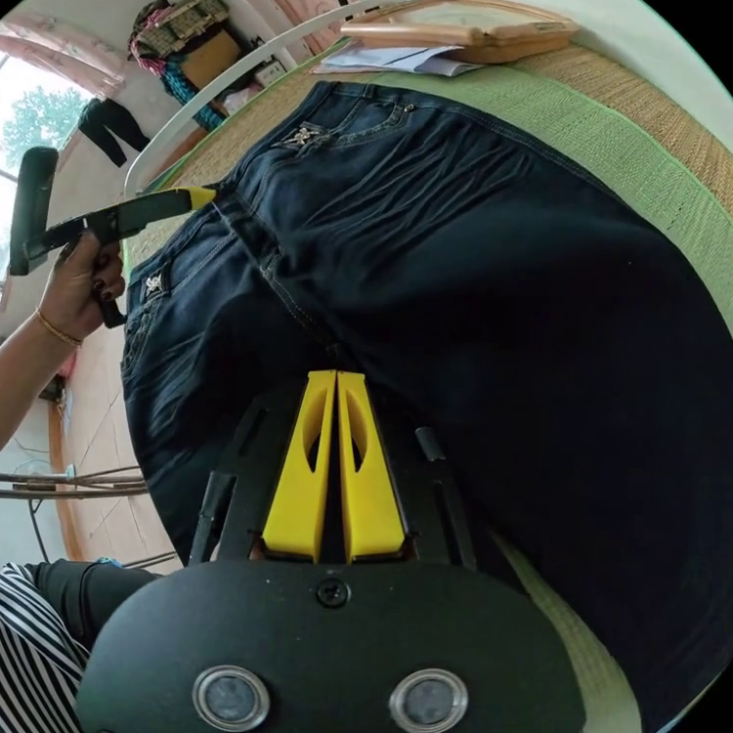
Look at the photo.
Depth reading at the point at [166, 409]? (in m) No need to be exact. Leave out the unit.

0.30

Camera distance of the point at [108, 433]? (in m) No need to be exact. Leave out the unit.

1.47

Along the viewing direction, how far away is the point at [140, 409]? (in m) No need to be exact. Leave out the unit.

0.31

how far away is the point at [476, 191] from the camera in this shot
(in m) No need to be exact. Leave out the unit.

0.24

